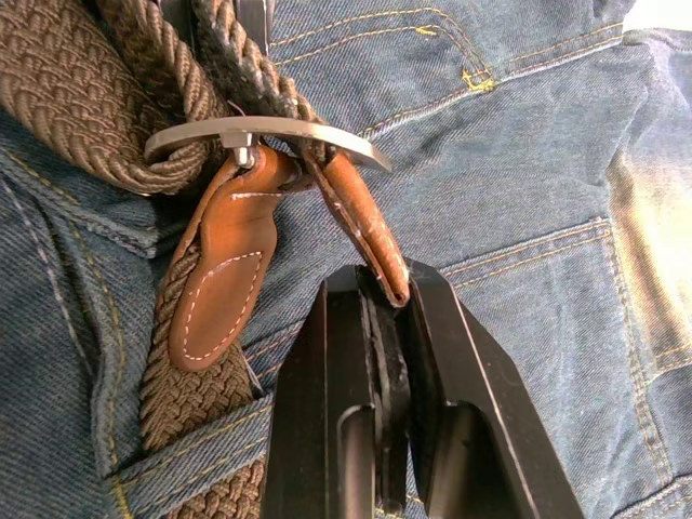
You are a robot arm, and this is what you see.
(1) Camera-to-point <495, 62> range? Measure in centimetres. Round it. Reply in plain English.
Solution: From where the picture was taken, point <495, 62> is about 19 centimeters away.
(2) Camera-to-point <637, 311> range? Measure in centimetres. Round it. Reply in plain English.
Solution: From where the picture was taken, point <637, 311> is about 23 centimeters away.
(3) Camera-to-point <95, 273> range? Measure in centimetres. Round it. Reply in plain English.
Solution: From where the picture was taken, point <95, 273> is about 9 centimeters away.
